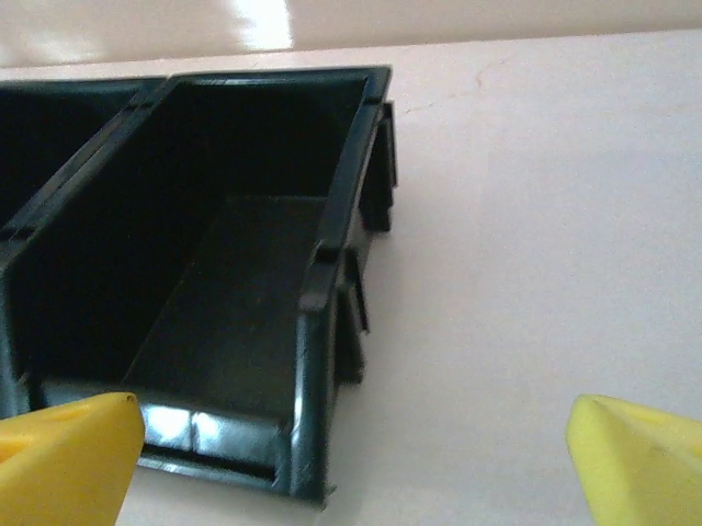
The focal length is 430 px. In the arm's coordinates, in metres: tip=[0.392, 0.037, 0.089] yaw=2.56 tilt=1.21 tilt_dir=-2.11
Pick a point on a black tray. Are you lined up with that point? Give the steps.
Black tray: at (187, 274)
Spot straight below the gripper: (378, 507)
Offset right in the image ≈ -0.100 m
Offset up in the image ≈ 0.114 m
Image right, in the arm's axes = (cos(yaw), sin(yaw)) = (cos(2.56), sin(2.56)) = (-0.836, 0.549)
Image up, in the arm's axes = (-sin(yaw), cos(yaw)) = (-0.549, -0.836)
Move = offset right · image right + offset up · image up = -0.100 · (-0.836, 0.549) + 0.114 · (-0.549, -0.836) = (0.021, -0.150) m
New position = tip + move = (0.392, 0.037) + (0.021, -0.150) = (0.413, -0.113) m
Distance to move = √(0.021² + (-0.150)²) = 0.151 m
Lined up (within 0.02 m)? 0.151 ≥ 0.02, so no
